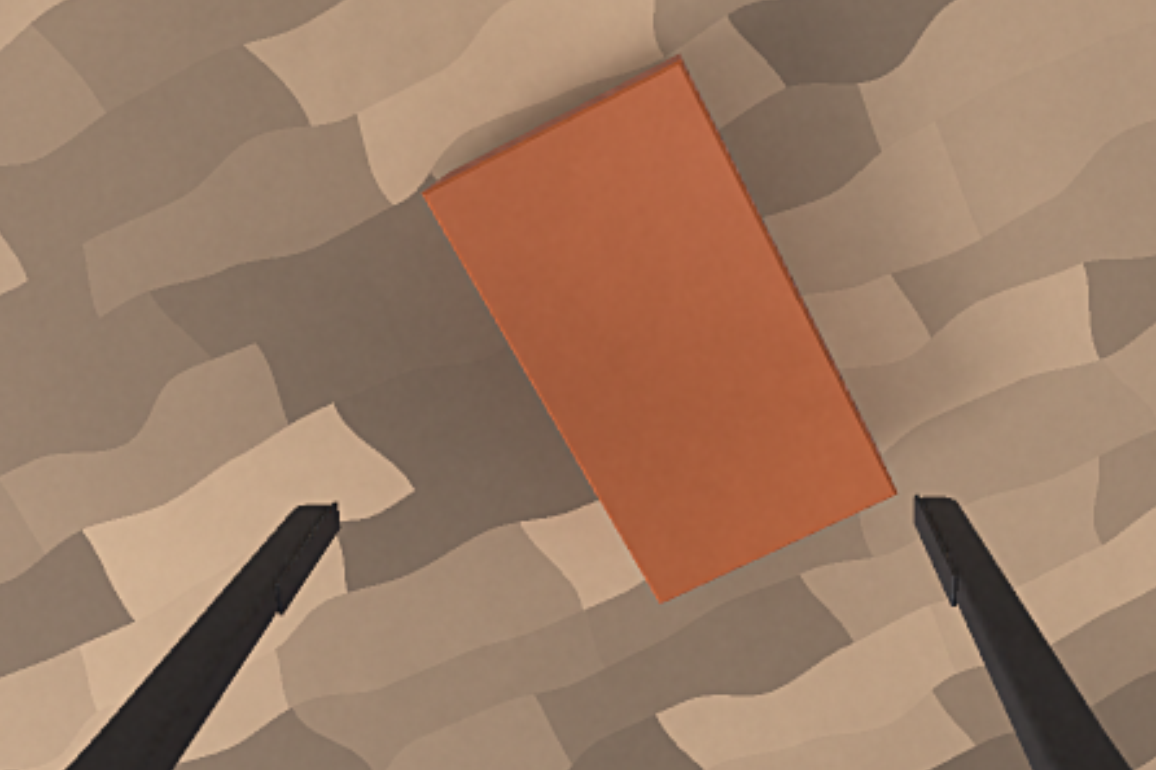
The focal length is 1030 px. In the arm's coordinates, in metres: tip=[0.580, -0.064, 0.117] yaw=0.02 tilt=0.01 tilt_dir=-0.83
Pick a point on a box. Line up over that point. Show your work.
Box: at (662, 330)
Where the gripper would land: (639, 383)
Gap right in the image ≈ 0.005 m
Gap up in the image ≈ 0.012 m
Image right, in the arm's axes = (cos(yaw), sin(yaw)) = (cos(0.02), sin(0.02)) = (1.000, 0.020)
Image up, in the arm's axes = (-sin(yaw), cos(yaw)) = (-0.020, 1.000)
Move = gap right × image right + gap up × image up = 0.005 × (1.000, 0.020) + 0.012 × (-0.020, 1.000) = (0.005, 0.012) m
Target = tip + move = (0.580, -0.064) + (0.005, 0.012) = (0.585, -0.052) m
Length of the move = √(0.005² + 0.012²) = 0.013 m
Lined up before the move (within 0.02 m)? 0.013 < 0.02, so yes
